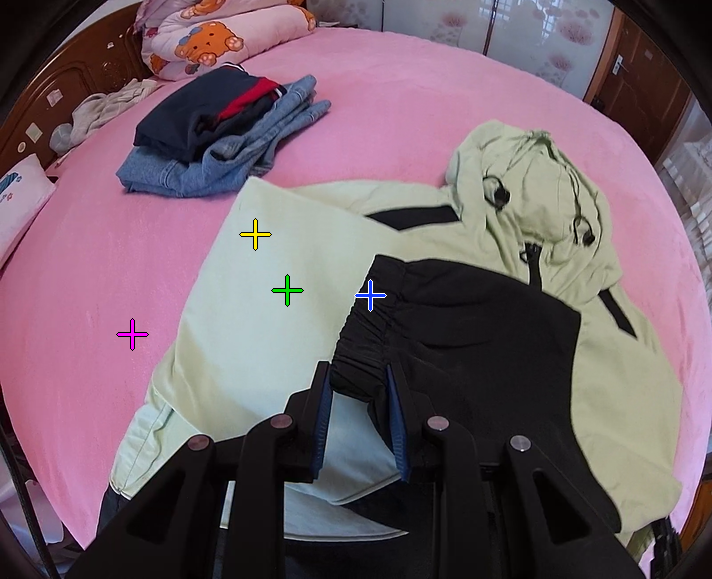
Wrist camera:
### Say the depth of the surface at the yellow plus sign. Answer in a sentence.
The camera sees the surface at the yellow plus sign at a depth of 214 millimetres.

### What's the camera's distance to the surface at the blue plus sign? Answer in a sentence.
The photo places the surface at the blue plus sign at a depth of 162 millimetres.

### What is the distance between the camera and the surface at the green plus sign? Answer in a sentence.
The z-distance from the camera to the surface at the green plus sign is 196 millimetres.

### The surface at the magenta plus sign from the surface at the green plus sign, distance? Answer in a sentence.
The 3D distance between the surface at the magenta plus sign and the surface at the green plus sign comes to 169 millimetres.

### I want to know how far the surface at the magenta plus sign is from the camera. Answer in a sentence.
From the viewpoint of this photo, the surface at the magenta plus sign is 197 millimetres away.

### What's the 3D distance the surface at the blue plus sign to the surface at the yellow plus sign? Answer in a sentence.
Measured point to point, the surface at the blue plus sign and the surface at the yellow plus sign are 118 millimetres apart.

